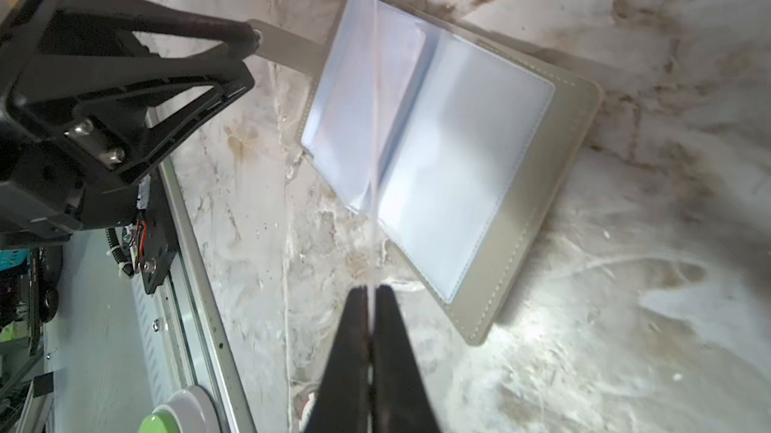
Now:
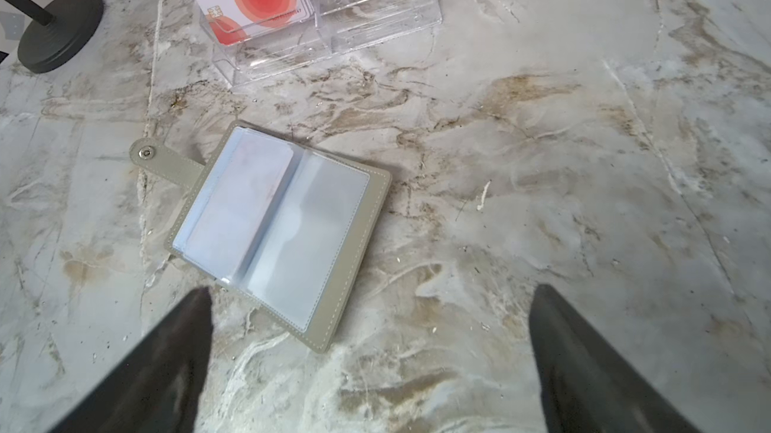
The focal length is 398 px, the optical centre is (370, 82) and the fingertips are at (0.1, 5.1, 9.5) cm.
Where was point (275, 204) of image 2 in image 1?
[404, 111]
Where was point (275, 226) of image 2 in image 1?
[406, 144]
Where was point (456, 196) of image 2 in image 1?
[761, 140]
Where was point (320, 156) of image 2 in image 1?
[465, 42]
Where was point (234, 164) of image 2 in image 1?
[353, 48]
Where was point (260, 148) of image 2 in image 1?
[380, 28]
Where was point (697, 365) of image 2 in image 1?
out of view
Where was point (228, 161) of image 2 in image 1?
[347, 45]
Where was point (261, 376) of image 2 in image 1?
[402, 320]
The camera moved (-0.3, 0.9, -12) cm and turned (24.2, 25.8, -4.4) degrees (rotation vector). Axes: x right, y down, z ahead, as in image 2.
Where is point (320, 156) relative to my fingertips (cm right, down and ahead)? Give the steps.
Match in image 1: (465, 42)
Lens distortion: small, but non-square pixels can throw off triangulation
Estimated depth ≈ 28.6 cm
Right of the camera ≈ -3.6 cm
Down from the camera ≈ 5.0 cm
From the fingertips = (right, down, depth) - fingertips = (-3.6, 5.0, 28.6) - (0.1, 5.1, 9.5) = (-3.7, -0.1, 19.1) cm
If I closed now, would that point be between the fingertips? no
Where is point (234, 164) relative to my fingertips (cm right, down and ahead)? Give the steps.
Match in image 1: (353, 48)
Lens distortion: small
With the camera's turn undone = (353, 48) rotated by (-24.2, -25.8, 4.4) degrees = (142, 222)
Disparity in x = 142 - 234 = -92 px
Pixels from centre = 142 - 370 = -228 px
Depth = (focal length · move right - pixels from centre · move ahead) / disparity = (398 · (-0.3) - (-228) · (-12)) / (-92) = (-119.4 - 2736) / (-92) = -2855.4 / (-92) = 31.0 cm
Right of the camera ≈ -10.7 cm
Down from the camera ≈ 6.0 cm
From the fingertips = (right, down, depth) - fingertips = (-10.7, 6.0, 31.0) - (0.1, 5.1, 9.5) = (-10.8, 0.9, 21.5) cm
If I closed now, would that point be between the fingertips? no
